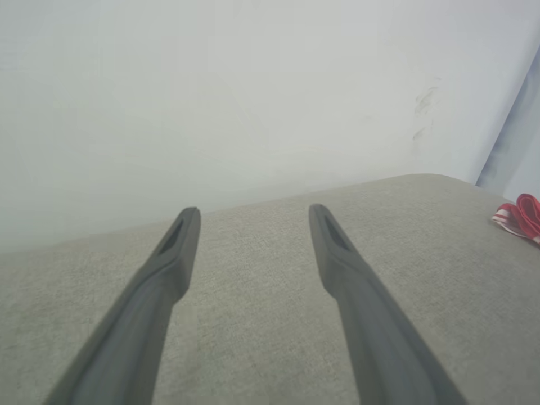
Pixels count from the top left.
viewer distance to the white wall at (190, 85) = 41.0 cm
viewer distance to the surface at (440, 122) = 75.2 cm
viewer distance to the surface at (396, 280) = 25.9 cm
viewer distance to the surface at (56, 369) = 16.7 cm
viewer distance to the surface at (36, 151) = 35.6 cm
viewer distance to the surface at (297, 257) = 27.9 cm
